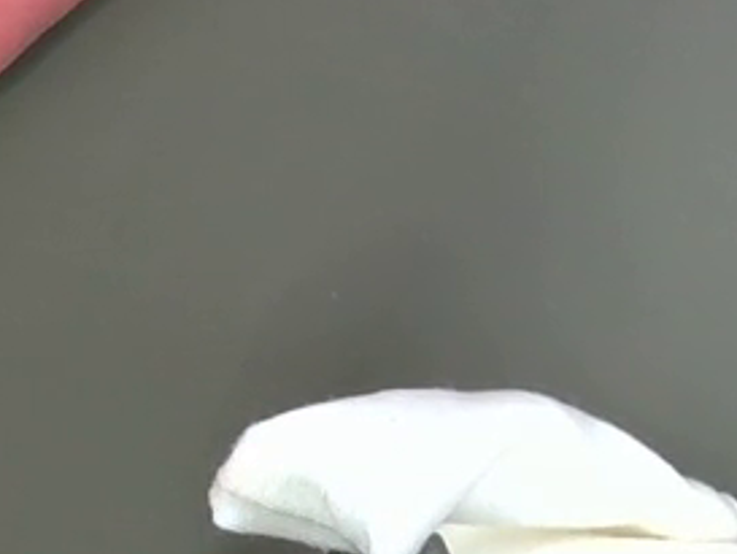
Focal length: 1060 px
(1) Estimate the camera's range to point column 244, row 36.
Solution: 309 mm
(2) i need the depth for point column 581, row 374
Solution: 282 mm
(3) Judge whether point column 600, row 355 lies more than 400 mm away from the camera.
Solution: no
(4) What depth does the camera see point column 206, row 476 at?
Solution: 265 mm
